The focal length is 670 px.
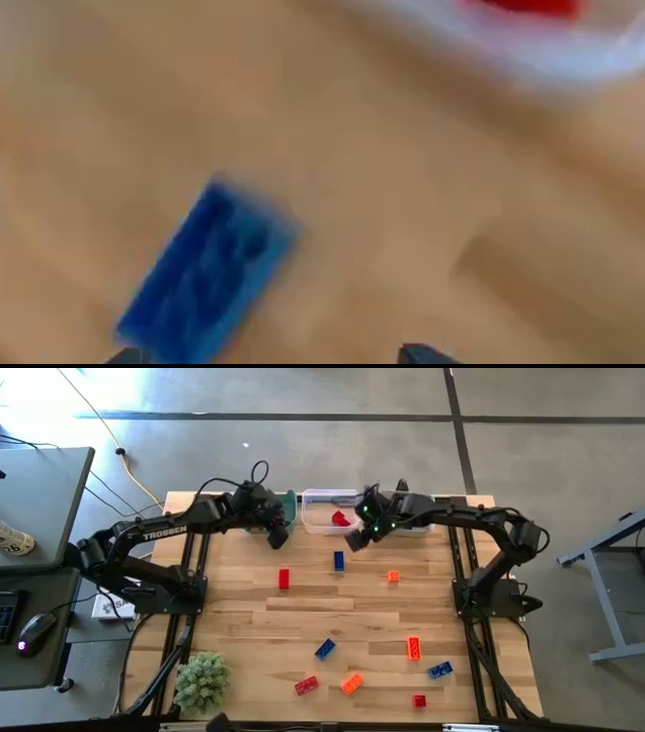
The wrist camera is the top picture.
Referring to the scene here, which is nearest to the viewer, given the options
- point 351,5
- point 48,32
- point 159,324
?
point 159,324

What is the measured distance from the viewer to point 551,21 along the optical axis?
8.42 inches

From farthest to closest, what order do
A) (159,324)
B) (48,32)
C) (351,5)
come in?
1. (48,32)
2. (351,5)
3. (159,324)

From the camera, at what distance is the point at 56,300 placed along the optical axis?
0.25 metres

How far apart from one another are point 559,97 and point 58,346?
7.93 inches

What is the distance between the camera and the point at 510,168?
230 mm

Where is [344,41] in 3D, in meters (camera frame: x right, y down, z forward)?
(0.006, -0.048, 0.244)

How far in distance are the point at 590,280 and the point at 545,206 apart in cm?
2.7

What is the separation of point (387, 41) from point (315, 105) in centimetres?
3.2

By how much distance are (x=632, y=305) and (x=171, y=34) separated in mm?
183

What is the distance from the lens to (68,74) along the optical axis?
26.2 cm

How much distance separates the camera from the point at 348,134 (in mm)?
240

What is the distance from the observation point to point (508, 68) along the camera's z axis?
0.23m

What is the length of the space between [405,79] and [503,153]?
0.04 metres

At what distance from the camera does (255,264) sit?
0.22m

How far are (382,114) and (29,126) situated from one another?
142 mm

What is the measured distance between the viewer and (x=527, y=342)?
22.1 cm

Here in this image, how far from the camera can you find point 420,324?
22.7 centimetres

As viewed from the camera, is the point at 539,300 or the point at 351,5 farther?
the point at 351,5

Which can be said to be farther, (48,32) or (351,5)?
(48,32)

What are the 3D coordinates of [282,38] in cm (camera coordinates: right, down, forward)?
(-1.5, -5.1, 24.8)

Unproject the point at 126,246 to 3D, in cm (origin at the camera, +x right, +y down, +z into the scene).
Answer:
(-7.6, 2.4, 24.9)

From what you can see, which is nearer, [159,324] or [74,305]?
[159,324]
